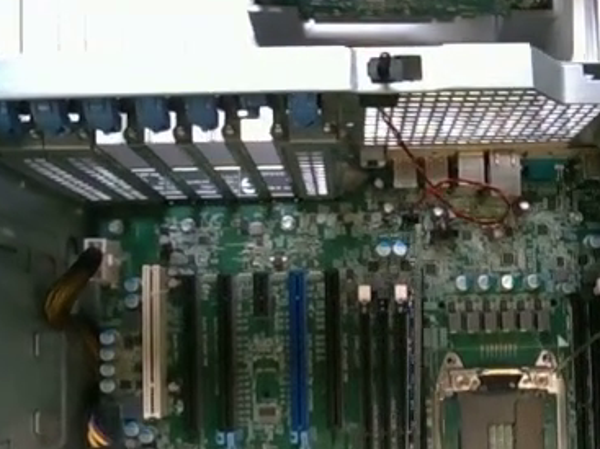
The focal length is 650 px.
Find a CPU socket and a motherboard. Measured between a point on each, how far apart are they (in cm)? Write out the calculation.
CPU socket: at (501, 444), depth ≈ 37.5 cm
Motherboard: at (334, 374), depth ≈ 36.8 cm
Offset in the image plane ≈ 10.5 cm
Depth offset = 37.5 - 36.8 = 0.7 cm
Total distance = sqrt(offset in the image plane^2 + depth offset^2) = sqrt(10.5^2 + 0.7^2) = 10.5 cm
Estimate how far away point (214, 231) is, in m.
0.38
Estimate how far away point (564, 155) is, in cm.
36.6
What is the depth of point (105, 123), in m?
0.26
